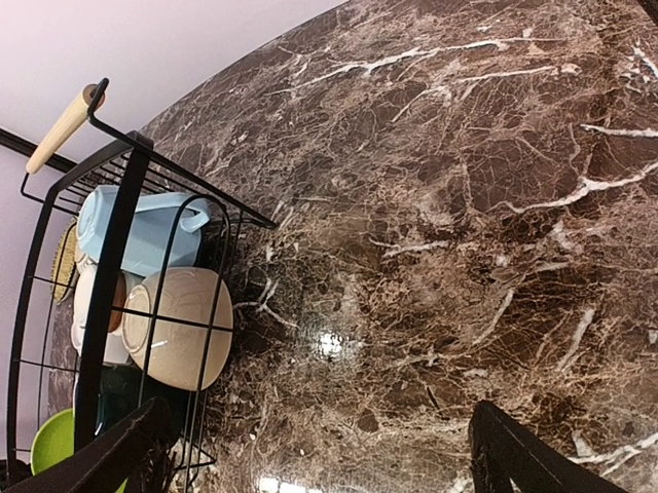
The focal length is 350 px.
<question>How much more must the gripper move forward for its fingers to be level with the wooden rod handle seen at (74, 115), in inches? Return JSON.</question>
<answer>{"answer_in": 6.1}</answer>
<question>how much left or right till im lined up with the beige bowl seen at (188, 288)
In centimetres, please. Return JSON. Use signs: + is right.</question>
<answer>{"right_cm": -10.6}</answer>
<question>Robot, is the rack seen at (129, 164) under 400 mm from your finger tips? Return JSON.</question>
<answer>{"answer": true}</answer>
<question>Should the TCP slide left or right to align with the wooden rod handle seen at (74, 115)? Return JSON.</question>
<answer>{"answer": "left"}</answer>
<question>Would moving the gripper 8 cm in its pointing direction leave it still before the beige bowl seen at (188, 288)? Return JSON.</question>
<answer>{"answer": true}</answer>
